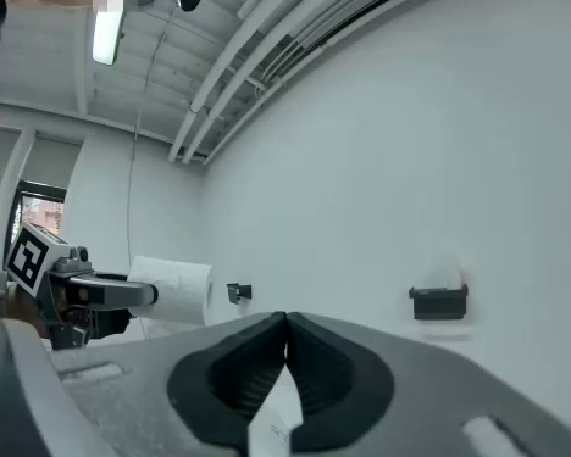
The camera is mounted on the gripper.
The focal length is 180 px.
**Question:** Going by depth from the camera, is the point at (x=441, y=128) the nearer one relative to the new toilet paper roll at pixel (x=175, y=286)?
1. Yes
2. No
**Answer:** 2

